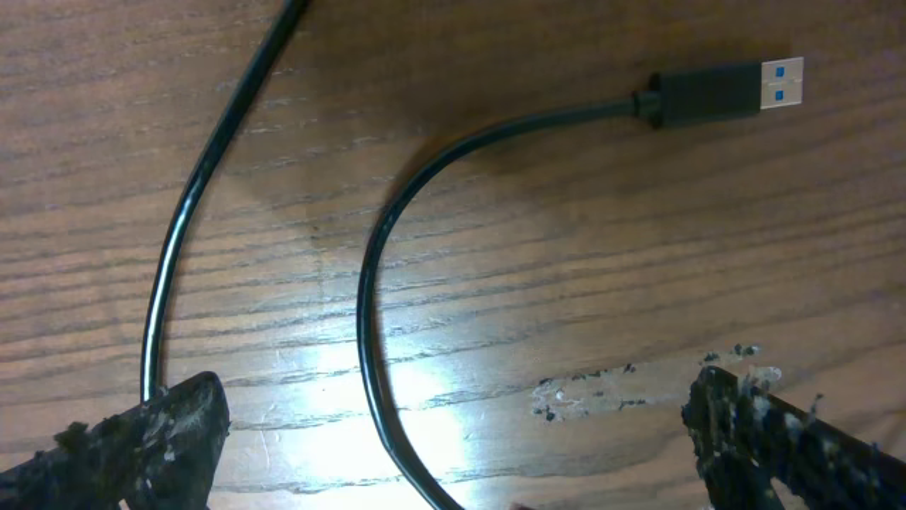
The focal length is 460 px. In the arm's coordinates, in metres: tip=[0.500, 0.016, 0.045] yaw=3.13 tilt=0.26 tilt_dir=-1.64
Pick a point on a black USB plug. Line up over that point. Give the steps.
Black USB plug: pixel (722, 92)
Spot straight below the gripper: (446, 336)
Gap right in the picture ≈ 0.074 m
Gap up in the picture ≈ 0.072 m
Picture right, in the arm's axes = (cos(yaw), sin(yaw)) = (cos(3.13), sin(3.13)) = (-1.000, 0.012)
Picture up, in the arm's axes = (-sin(yaw), cos(yaw)) = (-0.012, -1.000)
Move = gap right × picture right + gap up × picture up = 0.074 × (-1.000, 0.012) + 0.072 × (-0.012, -1.000) = (-0.075, -0.071) m
Goal = tip + move = (0.500, 0.016) + (-0.075, -0.071) = (0.425, -0.055) m
Length of the move = √((-0.075)² + (-0.071)²) = 0.103 m
Lined up to begin with (within 0.02 m)? 0.103 ≥ 0.02, so no
